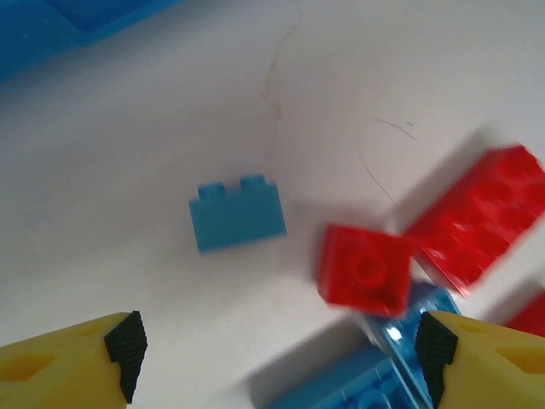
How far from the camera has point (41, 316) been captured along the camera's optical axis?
143 millimetres

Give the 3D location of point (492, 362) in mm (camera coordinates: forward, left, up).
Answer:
(63, -42, -30)

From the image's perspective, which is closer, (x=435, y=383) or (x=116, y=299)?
(x=435, y=383)

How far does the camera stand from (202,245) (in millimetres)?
122

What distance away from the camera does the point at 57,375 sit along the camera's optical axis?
61 millimetres

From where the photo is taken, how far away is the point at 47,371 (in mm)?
63

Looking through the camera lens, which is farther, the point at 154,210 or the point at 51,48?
the point at 154,210

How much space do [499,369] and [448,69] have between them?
145 mm

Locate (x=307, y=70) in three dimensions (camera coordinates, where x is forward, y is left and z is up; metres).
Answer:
(0.154, -0.016, 0.061)

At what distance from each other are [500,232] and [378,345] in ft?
0.236

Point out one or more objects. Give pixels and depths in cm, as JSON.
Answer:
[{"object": "light blue brick", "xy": [402, 328], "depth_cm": 13.8}, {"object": "red square brick", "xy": [367, 268], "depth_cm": 13.4}]

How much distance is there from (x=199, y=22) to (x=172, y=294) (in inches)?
4.75

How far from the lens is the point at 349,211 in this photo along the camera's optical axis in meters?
0.156

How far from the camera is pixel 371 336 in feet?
0.518

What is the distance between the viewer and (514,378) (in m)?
0.058

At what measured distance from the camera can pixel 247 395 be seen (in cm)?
15.2

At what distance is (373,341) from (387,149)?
3.55 inches

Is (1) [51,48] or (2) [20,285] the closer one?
(1) [51,48]
